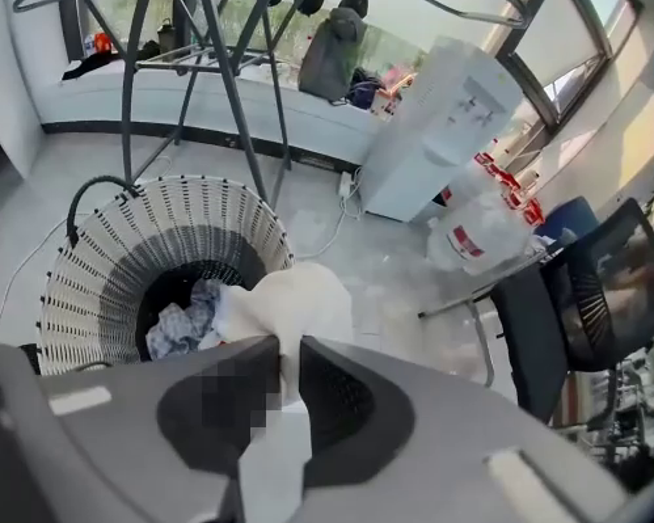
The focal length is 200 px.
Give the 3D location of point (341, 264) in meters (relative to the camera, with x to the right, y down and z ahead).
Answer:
(0.060, 0.011, 0.831)

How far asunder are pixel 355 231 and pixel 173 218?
0.760 metres

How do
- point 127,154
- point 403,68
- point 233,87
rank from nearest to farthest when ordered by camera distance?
point 233,87, point 127,154, point 403,68

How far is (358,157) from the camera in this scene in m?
1.012

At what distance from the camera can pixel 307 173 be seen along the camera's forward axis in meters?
1.003

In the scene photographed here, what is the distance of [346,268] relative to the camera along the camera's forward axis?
0.833m

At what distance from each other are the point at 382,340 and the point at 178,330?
0.690 meters

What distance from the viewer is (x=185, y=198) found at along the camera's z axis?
320 mm

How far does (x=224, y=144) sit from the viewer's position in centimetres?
86.3

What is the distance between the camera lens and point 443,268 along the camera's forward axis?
1048 mm

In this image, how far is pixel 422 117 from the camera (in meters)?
0.607

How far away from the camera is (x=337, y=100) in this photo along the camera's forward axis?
2.413ft

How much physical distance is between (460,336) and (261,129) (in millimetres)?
1444

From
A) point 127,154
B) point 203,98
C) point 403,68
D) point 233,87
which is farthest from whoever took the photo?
point 403,68

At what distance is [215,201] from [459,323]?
1.182 metres

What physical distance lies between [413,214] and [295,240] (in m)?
0.657

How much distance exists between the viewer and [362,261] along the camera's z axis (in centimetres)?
87.6

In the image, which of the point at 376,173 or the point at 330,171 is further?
the point at 330,171

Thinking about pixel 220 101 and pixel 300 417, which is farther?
pixel 220 101

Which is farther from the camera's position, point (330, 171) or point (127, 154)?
point (330, 171)

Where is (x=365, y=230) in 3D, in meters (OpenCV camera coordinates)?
(0.188, -0.152, 0.965)

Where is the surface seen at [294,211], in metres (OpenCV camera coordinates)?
(-0.145, -0.224, 0.862)

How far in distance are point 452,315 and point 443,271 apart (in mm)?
238
